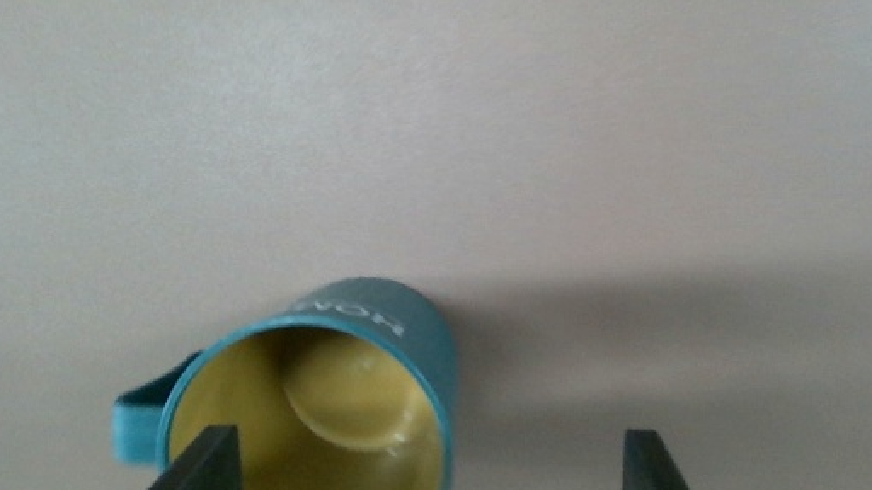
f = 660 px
For the TCP to aim directly at the teal cup seen at (307, 448), the required in-plane correction is 2.4 inches to the left and 2.1 inches down.
Along the gripper's pointing direction, the teal cup seen at (307, 448) lies ahead of the fingertips by 4.0 inches.
